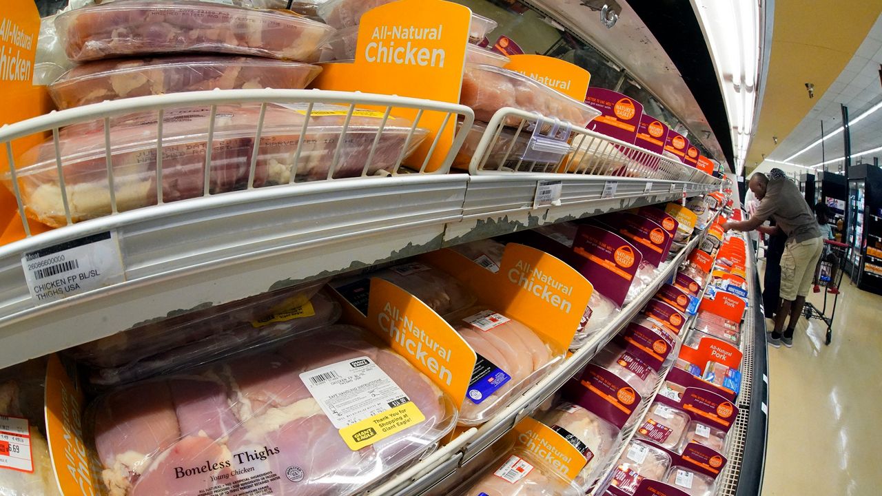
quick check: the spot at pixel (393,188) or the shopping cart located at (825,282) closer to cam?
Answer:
Should be the spot at pixel (393,188).
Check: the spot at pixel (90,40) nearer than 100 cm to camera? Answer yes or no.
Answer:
Yes
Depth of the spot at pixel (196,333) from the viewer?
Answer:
The spot at pixel (196,333) sits about 70.8 cm away.
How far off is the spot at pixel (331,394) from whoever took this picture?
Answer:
About 65.3 cm from the camera.
